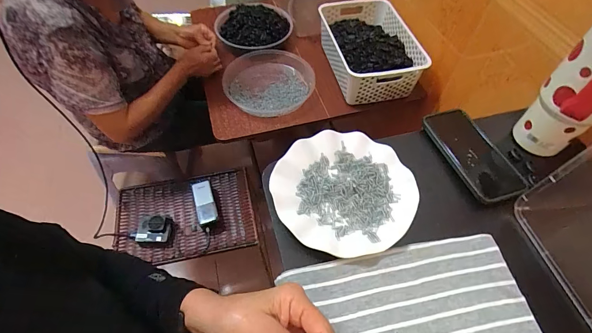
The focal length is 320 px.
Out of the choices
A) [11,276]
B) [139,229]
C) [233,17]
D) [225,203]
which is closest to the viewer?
[11,276]

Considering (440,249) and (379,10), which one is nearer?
(440,249)

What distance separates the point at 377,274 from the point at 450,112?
0.299 metres

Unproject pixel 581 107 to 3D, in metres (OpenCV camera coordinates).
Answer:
(0.320, -0.067, 0.360)

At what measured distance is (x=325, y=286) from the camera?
0.370 meters

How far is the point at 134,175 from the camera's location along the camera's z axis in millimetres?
1135

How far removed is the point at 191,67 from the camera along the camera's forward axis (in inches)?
32.58

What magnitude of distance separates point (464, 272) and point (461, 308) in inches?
1.71

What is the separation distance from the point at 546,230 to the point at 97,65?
90.1 centimetres

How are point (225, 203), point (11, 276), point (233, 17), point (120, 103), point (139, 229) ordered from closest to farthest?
point (11, 276) < point (120, 103) < point (139, 229) < point (225, 203) < point (233, 17)

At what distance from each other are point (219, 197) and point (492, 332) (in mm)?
733

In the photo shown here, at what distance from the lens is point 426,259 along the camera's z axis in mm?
389

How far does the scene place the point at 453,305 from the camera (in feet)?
1.187

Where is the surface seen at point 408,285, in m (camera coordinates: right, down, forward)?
(0.131, 0.138, 0.372)

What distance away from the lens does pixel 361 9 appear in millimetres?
938

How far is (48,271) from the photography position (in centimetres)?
35.9

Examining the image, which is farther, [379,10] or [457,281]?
[379,10]

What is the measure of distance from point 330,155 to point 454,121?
0.223m

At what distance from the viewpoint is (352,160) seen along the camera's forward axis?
1.516 feet

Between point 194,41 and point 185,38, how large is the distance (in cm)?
2.6

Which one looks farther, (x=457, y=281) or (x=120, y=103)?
(x=120, y=103)

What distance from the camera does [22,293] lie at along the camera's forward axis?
34.2 centimetres

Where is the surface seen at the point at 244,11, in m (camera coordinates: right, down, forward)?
(-0.156, -0.476, 0.982)
